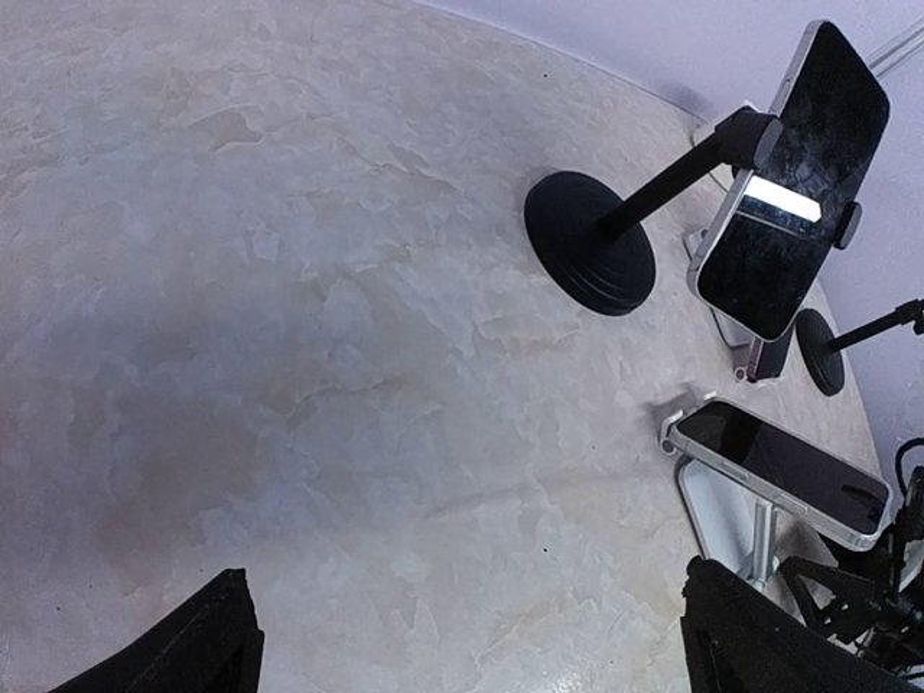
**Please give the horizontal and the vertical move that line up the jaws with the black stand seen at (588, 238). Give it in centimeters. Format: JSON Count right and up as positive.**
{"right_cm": 8, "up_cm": 1}

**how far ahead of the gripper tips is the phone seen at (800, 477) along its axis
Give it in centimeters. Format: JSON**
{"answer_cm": 13}

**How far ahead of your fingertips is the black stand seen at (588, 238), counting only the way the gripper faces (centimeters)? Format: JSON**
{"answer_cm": 27}

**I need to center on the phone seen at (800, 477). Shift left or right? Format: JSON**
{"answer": "right"}

